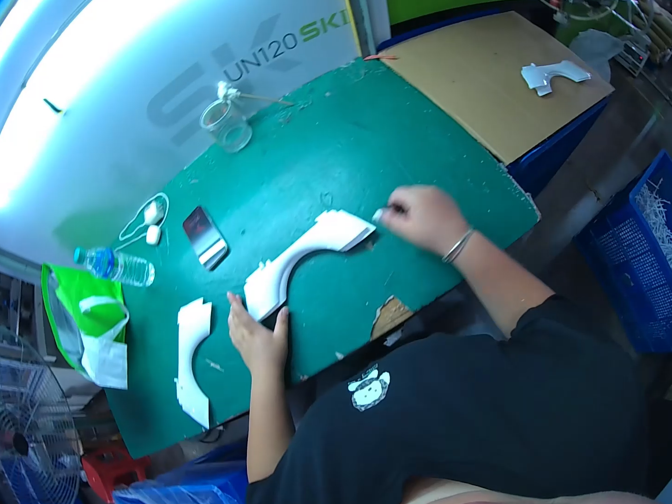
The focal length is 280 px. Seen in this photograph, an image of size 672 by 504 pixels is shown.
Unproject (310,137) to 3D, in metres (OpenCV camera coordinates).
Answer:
(-0.060, -0.250, 0.586)

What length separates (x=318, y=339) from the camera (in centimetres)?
46.7

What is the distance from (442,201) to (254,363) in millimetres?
388

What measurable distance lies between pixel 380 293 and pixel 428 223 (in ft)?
0.52

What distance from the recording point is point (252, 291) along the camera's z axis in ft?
1.61

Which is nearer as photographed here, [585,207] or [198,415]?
[198,415]

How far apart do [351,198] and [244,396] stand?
0.44 m

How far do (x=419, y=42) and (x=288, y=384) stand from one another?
34.03 inches

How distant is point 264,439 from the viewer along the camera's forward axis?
0.38m

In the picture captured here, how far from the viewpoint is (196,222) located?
584mm

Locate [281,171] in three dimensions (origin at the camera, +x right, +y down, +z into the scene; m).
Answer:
(-0.117, -0.168, 0.575)

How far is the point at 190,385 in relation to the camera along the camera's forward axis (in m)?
0.49

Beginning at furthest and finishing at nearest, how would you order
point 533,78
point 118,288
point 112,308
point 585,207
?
point 585,207 > point 118,288 > point 112,308 > point 533,78

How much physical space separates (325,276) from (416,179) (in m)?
0.24

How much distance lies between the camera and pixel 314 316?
0.48 meters

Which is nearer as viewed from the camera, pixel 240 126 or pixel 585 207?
pixel 240 126

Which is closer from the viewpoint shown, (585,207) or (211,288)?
(211,288)

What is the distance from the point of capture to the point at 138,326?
1.876 feet

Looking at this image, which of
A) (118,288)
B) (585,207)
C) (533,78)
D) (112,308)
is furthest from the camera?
(585,207)

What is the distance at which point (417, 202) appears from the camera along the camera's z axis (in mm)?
369

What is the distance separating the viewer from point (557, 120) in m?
0.45

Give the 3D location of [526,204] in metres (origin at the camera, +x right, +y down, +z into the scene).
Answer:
(0.344, -0.089, 0.428)

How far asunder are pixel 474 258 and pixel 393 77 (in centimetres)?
48.4
